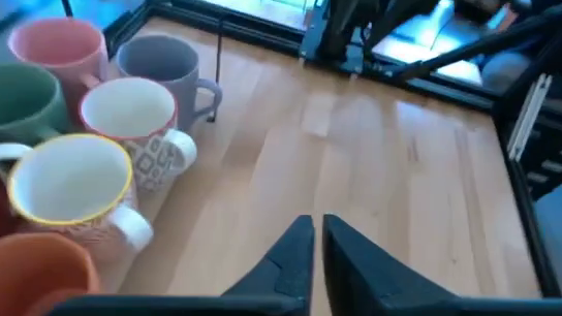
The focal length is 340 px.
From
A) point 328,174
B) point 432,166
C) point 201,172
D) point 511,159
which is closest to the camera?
point 201,172

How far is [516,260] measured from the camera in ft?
1.535

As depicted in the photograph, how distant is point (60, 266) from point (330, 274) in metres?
0.254

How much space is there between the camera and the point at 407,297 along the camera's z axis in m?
0.056

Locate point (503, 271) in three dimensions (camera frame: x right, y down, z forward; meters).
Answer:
(0.309, 0.157, 0.452)

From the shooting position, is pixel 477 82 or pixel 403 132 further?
pixel 477 82

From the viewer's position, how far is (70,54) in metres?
0.393

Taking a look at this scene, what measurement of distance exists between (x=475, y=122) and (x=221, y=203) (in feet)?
1.726

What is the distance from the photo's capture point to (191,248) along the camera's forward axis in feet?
1.280

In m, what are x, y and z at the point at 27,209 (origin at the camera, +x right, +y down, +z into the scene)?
(-0.181, 0.037, 0.237)

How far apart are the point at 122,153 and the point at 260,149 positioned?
247 millimetres

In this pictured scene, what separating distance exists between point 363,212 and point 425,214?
0.099 metres

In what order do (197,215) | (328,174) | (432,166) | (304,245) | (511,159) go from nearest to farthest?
(304,245)
(197,215)
(328,174)
(432,166)
(511,159)

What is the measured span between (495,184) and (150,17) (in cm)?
69.9

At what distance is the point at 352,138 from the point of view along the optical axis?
1.830 feet

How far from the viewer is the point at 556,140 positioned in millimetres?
671

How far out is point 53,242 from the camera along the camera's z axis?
0.780 feet

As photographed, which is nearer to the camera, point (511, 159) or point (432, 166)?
point (432, 166)

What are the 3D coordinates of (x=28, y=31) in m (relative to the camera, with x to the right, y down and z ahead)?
(-0.271, -0.135, 0.362)

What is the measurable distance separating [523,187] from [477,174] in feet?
0.261

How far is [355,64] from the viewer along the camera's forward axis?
65.6 centimetres

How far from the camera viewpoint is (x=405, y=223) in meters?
0.470

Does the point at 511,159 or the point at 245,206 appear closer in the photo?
the point at 245,206
